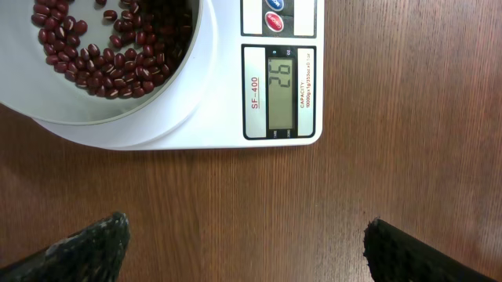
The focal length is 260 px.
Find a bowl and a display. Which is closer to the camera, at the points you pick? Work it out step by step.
Bowl: at (39, 94), depth ≈ 13.6 cm
Display: at (281, 117), depth ≈ 19.2 cm
Depths: 13.6 < 19.2
Answer: bowl
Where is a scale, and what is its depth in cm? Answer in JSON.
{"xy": [241, 100], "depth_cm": 18.5}
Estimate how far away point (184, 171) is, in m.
0.213
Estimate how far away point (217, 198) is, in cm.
21.7
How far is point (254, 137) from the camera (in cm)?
19.0
